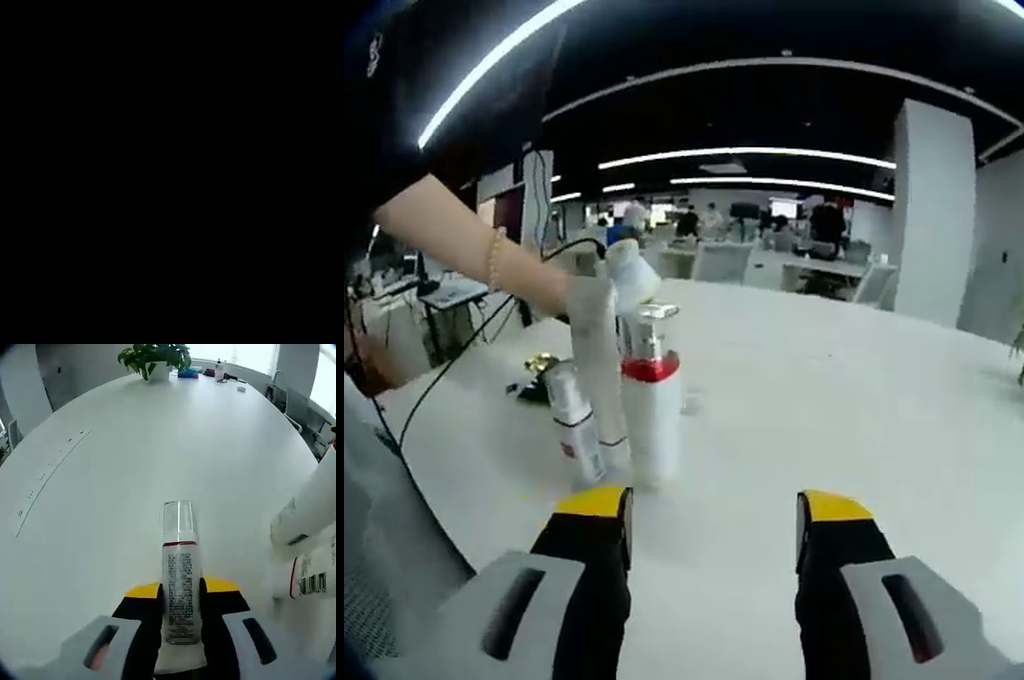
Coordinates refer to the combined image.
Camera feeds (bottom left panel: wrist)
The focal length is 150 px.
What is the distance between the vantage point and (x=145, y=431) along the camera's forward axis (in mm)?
249

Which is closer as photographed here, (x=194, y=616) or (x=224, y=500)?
(x=194, y=616)

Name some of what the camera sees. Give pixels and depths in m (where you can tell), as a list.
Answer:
- white pump bottle [325,494]
- small clear spray bottle [180,575]
- white bench [87,505]: 0.170 m

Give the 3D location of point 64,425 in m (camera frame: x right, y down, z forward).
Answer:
(-0.353, -0.288, 0.339)

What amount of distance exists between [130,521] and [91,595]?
0.299 feet

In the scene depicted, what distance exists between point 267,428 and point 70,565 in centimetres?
47.6

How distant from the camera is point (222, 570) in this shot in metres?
0.126

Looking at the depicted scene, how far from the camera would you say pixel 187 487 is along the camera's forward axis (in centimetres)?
17.6

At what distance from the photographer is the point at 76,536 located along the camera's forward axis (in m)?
0.148

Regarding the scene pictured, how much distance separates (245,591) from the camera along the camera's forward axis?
11.3 centimetres

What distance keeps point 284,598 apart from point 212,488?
0.521ft

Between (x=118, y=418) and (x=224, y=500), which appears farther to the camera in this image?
(x=118, y=418)

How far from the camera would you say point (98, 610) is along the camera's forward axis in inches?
4.30

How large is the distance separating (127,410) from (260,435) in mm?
341

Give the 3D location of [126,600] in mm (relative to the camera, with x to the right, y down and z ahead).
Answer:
(-27, 56, 79)

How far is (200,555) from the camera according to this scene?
135 millimetres

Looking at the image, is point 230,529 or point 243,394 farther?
point 243,394

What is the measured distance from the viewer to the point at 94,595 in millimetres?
117
